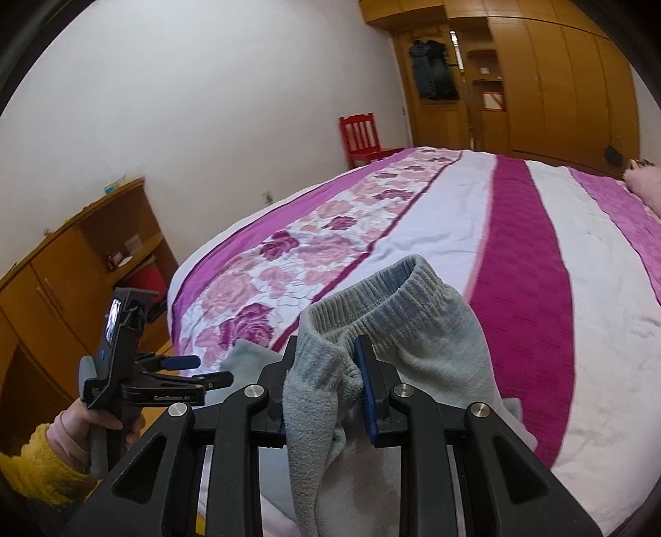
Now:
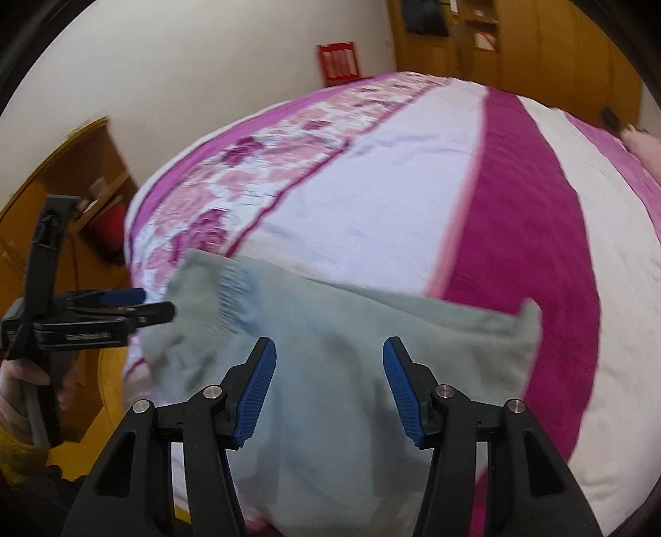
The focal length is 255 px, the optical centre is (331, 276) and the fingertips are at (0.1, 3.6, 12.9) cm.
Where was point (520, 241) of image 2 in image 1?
[507, 334]
